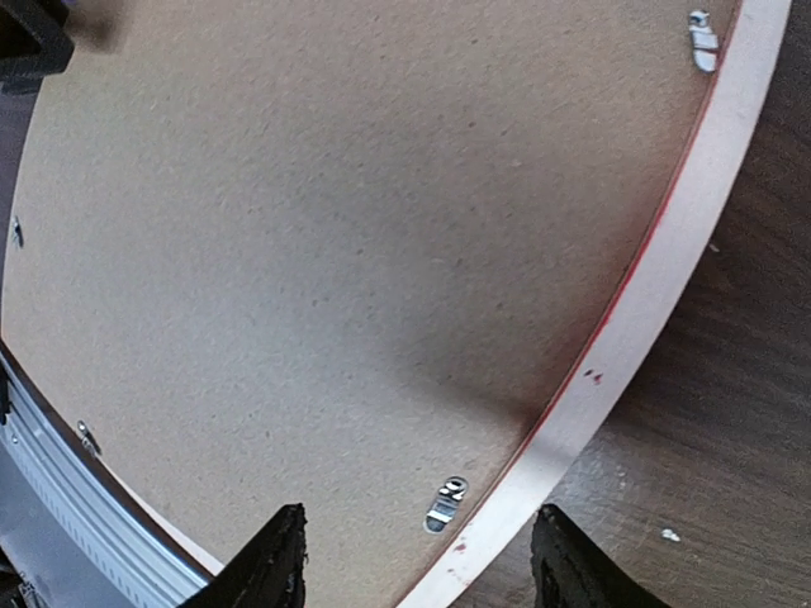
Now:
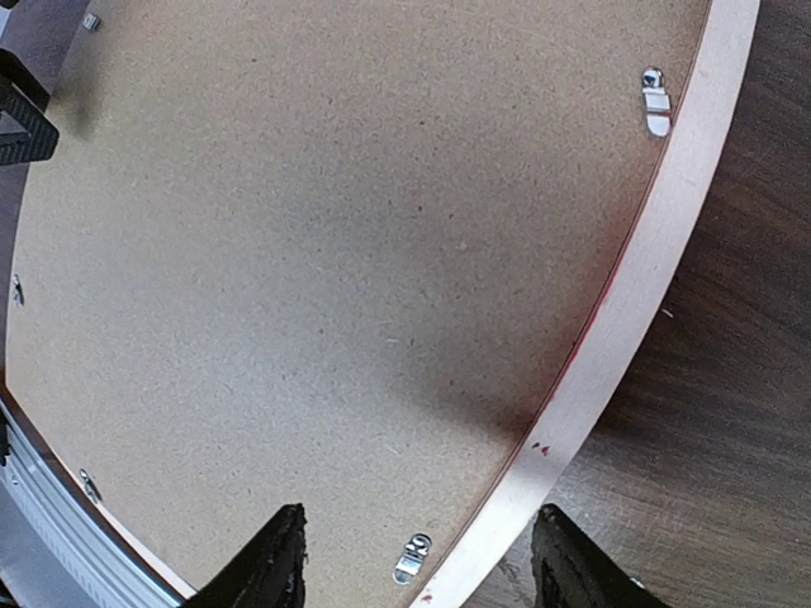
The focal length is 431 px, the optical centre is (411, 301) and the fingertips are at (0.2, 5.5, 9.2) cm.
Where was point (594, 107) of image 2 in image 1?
[644, 40]
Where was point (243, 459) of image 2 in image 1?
[257, 404]
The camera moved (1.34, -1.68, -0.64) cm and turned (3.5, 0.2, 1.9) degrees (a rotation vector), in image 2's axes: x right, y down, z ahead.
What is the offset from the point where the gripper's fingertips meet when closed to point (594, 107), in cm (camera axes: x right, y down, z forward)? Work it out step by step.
In image 1: (644, 40)
Lens distortion: too large to triangulate
Estimated depth ≈ 11.3 cm
Right of the camera ≈ 5.5 cm
Down from the camera ≈ -5.9 cm
From the fingertips = (right, down, depth) − fingertips = (5.5, -5.9, 11.3) − (0.2, 5.5, 9.2) = (5.3, -11.4, 2.1) cm
Would the fingertips close on that exact spot? no
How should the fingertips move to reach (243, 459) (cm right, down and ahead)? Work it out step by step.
In image 1: (257, 404)
Lens distortion: too large to triangulate
Estimated depth ≈ 16.2 cm
Right of the camera ≈ -7.0 cm
Down from the camera ≈ 6.6 cm
From the fingertips = (right, down, depth) − fingertips = (-7.0, 6.6, 16.2) − (0.2, 5.5, 9.2) = (-7.2, 1.1, 7.0) cm
Would the fingertips close on that exact spot? no
